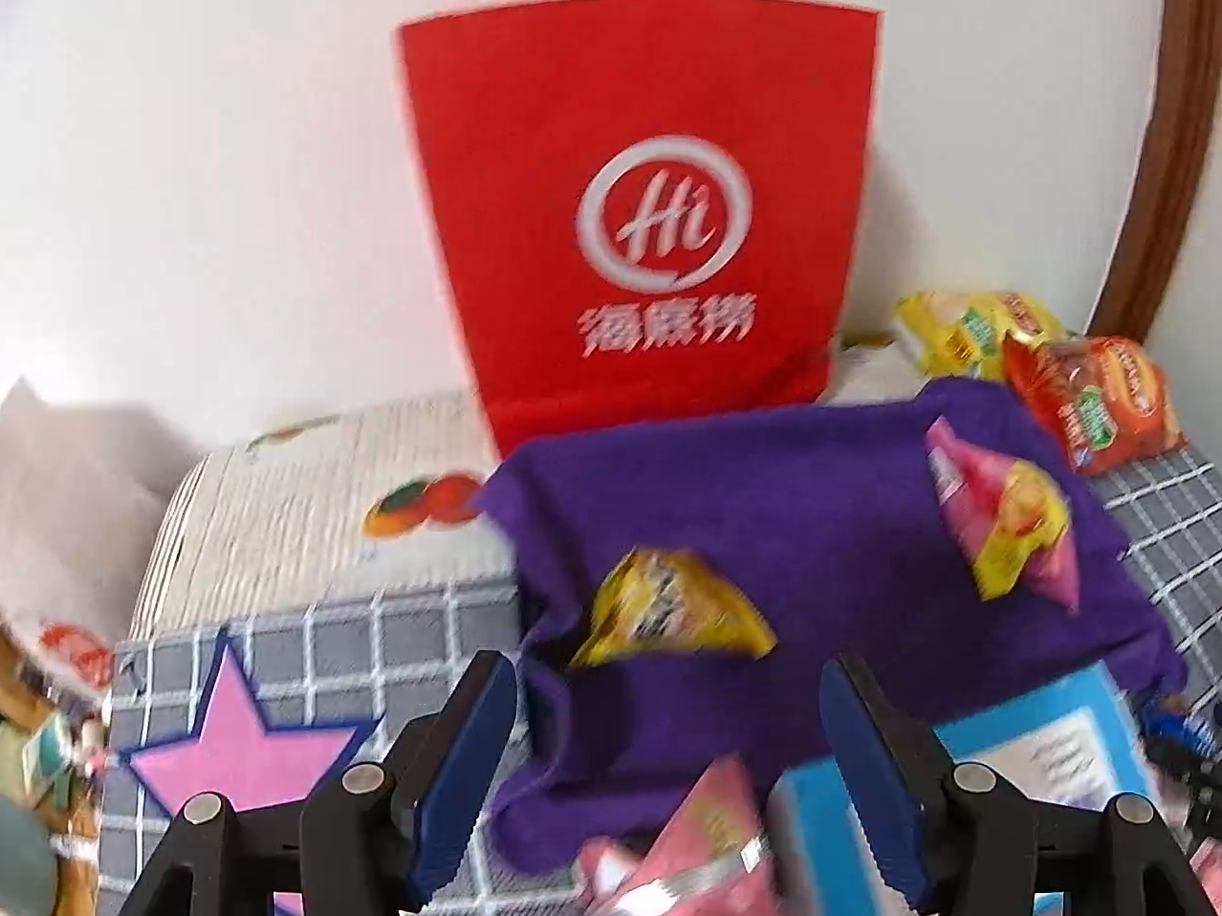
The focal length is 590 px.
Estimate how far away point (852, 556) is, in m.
0.310
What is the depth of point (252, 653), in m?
0.263
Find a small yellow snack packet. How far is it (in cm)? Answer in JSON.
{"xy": [659, 599], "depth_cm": 23.7}
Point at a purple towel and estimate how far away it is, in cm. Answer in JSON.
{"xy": [813, 509], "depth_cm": 33.1}
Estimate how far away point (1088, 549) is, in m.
0.279
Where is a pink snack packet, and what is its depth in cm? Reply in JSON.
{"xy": [696, 898], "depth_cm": 15.4}
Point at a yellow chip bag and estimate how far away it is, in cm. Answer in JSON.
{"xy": [951, 332], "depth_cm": 39.5}
